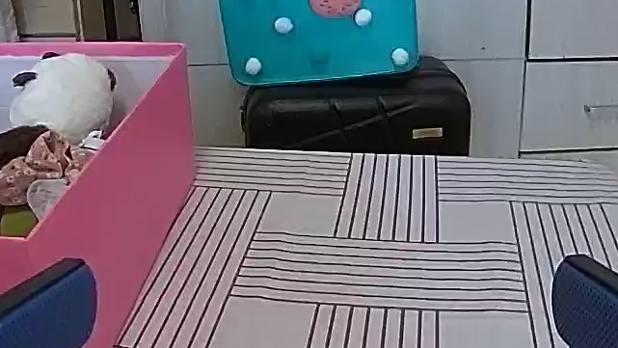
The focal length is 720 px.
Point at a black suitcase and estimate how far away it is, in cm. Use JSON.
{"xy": [356, 114], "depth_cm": 108.6}
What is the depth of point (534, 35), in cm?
127.0
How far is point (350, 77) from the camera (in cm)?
112.8
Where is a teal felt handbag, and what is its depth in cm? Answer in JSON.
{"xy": [317, 13], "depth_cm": 107.9}
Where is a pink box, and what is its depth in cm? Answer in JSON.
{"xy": [100, 186], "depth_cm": 35.8}
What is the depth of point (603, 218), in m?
0.498
